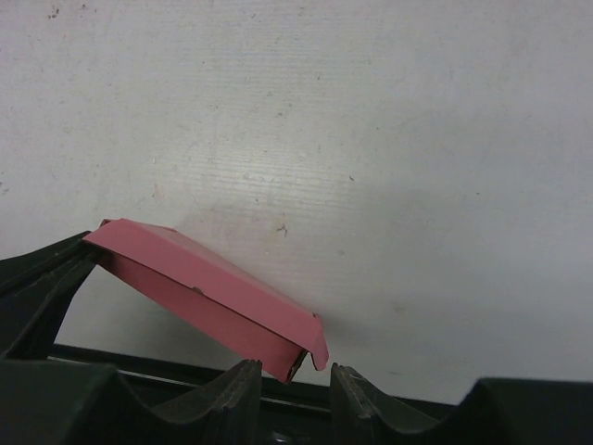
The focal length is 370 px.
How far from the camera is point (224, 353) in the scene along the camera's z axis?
256 millimetres

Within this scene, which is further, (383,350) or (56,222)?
(56,222)

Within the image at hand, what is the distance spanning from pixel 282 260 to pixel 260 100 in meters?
0.116

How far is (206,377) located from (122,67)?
243mm

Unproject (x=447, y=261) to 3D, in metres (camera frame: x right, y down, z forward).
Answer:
(0.100, 0.027, 0.238)

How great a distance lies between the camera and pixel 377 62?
0.833 feet

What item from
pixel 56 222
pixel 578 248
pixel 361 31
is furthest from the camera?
pixel 56 222

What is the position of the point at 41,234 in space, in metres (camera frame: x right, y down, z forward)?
(-0.198, 0.010, 0.282)

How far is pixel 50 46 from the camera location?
0.293m

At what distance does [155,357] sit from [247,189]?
0.454ft

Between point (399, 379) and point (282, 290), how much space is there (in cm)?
9.6

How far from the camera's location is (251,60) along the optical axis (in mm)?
267

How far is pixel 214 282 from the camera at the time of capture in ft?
0.562

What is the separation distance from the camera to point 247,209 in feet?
0.851

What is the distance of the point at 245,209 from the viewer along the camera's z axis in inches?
10.22

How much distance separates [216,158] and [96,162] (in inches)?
3.80

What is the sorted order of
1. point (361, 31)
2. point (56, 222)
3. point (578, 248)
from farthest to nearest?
point (56, 222) > point (361, 31) > point (578, 248)

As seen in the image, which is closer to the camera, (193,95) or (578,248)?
(578,248)

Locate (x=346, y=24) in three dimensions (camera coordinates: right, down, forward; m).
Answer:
(0.037, -0.141, 0.259)

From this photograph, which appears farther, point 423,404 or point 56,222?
point 56,222

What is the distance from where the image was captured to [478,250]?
235mm

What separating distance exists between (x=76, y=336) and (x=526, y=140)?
0.347m

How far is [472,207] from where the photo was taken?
0.781ft
